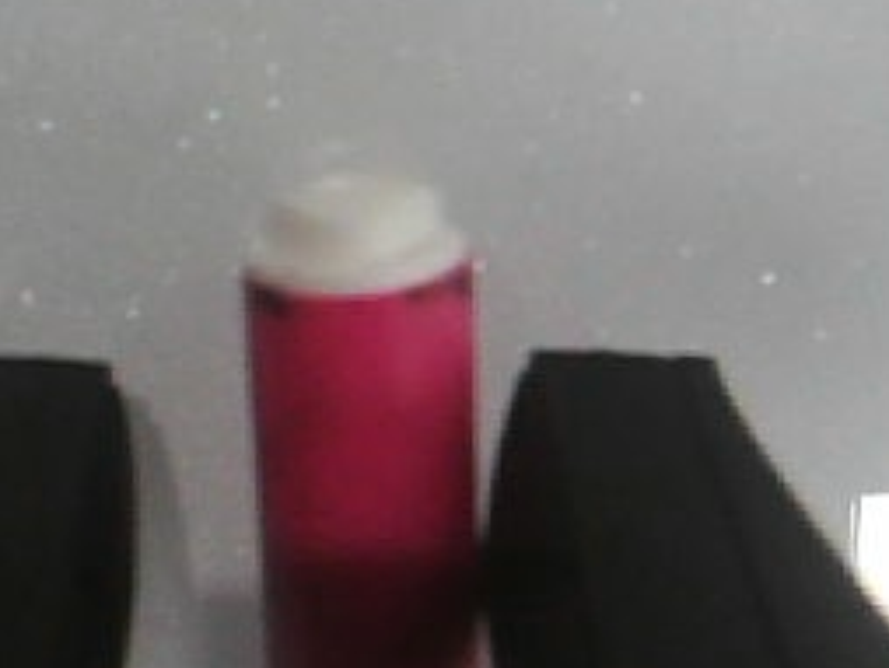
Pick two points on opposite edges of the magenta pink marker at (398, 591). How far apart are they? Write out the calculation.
Physical span: about 1.4 cm
Opposite edges: (264, 597), (477, 588)
Span in pixels = sqrt((477 - 264)^2 + (597 - 588)^2) = 213 px
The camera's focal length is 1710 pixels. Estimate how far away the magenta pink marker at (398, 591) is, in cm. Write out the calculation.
Distance from the camera = focal length * physical span / span in pixels = 1710 * 1.4 / 213 = 11.2 cm
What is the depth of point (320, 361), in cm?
11.0
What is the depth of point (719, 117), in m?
0.122
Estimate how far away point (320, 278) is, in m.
0.110
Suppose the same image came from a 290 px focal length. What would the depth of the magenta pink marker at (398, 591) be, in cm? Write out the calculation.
Distance from the camera = focal length * physical span / span in pixels = 290 * 1.4 / 213 = 1.9 cm
